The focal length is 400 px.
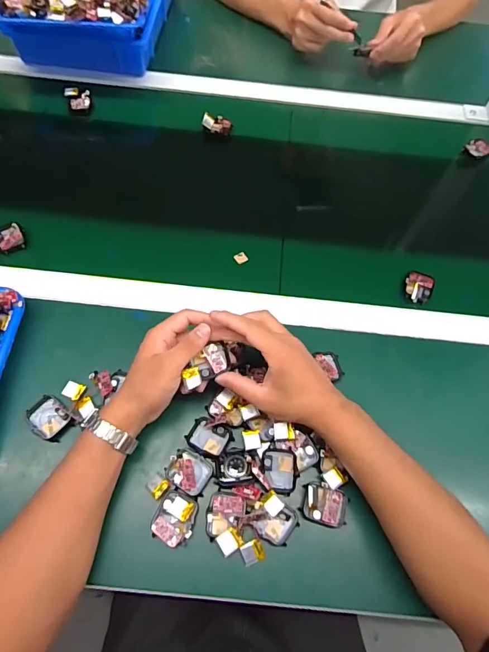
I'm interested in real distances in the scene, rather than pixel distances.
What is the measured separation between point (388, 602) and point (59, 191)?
1497mm

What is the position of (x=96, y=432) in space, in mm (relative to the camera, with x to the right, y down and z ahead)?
(-140, 101, 382)

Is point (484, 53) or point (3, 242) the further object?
point (484, 53)

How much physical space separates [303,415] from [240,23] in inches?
31.00

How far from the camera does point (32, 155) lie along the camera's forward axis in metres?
1.378

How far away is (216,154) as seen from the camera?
47.98 inches

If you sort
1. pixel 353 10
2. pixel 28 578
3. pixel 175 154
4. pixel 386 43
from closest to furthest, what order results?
pixel 28 578 → pixel 386 43 → pixel 353 10 → pixel 175 154

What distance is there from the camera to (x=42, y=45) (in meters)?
0.654

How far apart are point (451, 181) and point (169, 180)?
0.821m

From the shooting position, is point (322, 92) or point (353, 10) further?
point (353, 10)

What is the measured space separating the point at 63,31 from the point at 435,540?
2.707 ft

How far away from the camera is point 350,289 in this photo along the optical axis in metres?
1.258

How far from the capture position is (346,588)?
1.289ft

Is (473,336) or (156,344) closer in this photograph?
(156,344)

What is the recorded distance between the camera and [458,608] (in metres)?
0.338

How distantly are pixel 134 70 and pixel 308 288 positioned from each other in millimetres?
810

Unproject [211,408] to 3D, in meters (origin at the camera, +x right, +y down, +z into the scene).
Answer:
(-0.036, 0.093, 0.451)

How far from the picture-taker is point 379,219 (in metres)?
1.140

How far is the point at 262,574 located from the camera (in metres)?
0.391

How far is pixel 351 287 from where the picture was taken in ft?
4.119

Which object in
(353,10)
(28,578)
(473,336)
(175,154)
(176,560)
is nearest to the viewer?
(28,578)

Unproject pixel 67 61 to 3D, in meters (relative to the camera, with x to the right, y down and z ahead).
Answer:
(-0.295, -0.442, 0.676)

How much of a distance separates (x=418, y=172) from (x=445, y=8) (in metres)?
0.344
